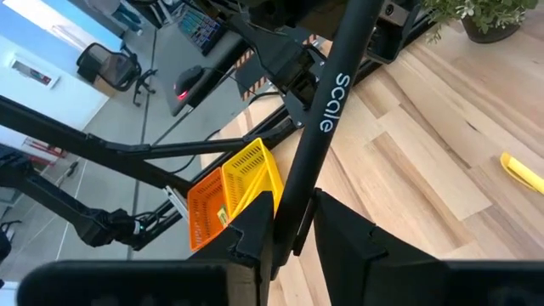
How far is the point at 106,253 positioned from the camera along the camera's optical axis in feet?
8.15

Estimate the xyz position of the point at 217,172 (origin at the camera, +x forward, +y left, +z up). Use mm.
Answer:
(620, 118, -40)

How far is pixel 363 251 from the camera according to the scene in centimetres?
6.4

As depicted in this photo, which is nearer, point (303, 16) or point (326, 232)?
point (326, 232)

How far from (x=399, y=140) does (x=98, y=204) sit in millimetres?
3667

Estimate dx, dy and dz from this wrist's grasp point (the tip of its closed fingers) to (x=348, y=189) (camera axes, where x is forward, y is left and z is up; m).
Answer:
(0.346, -0.120, -0.039)

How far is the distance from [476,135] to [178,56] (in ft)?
3.26

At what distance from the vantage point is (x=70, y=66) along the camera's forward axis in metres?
4.58

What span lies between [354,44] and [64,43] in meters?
5.78

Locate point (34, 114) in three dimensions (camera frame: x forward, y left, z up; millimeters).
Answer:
(441, 381, 66)

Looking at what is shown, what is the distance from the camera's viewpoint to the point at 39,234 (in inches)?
155.77

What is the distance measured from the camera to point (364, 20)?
7.9 cm

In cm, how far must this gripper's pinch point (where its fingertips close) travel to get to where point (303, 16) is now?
9.4

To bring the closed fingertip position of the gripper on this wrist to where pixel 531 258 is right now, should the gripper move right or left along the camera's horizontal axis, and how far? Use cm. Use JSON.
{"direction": "right", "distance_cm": 26.6}

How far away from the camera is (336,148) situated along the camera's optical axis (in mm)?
507

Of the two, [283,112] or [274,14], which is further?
[283,112]

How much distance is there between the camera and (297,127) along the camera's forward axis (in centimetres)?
56.1

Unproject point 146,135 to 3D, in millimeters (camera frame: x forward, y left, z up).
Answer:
(3258, 1462, 231)

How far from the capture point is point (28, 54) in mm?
4240

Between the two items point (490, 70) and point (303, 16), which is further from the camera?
point (490, 70)

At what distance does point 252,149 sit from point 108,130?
4.53m

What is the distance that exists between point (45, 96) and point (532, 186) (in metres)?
5.94

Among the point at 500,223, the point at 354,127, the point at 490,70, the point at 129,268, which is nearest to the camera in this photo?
the point at 129,268

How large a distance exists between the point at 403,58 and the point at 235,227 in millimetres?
532

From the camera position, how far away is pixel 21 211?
16.999 feet

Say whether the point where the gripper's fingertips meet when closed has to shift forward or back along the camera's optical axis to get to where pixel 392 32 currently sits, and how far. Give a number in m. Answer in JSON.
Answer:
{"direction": "forward", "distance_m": 0.067}

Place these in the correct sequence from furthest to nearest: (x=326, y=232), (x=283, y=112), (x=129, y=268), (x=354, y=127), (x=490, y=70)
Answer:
(x=283, y=112) > (x=354, y=127) > (x=490, y=70) > (x=326, y=232) > (x=129, y=268)
